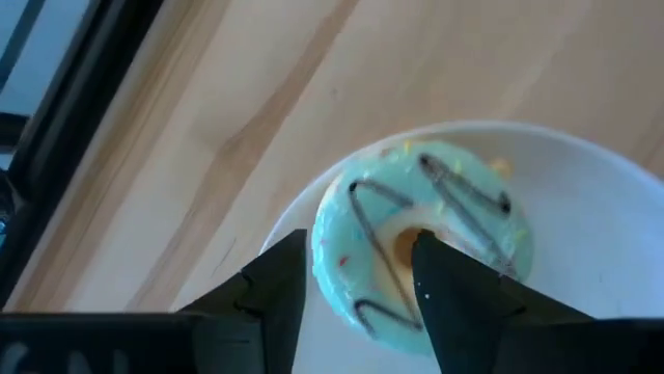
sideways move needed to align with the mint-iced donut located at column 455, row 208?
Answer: Right by 26 millimeters.
